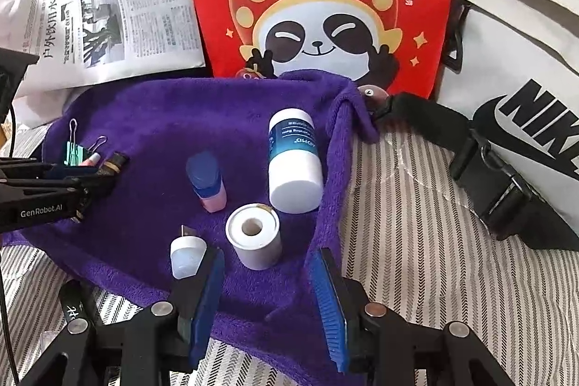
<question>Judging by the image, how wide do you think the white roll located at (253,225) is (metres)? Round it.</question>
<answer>approximately 0.03 metres</answer>
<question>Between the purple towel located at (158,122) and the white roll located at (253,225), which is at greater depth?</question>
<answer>the purple towel</answer>
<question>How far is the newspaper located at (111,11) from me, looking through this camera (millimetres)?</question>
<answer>approximately 239 millimetres</answer>
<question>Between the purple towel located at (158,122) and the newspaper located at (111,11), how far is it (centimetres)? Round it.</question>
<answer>approximately 14 centimetres</answer>
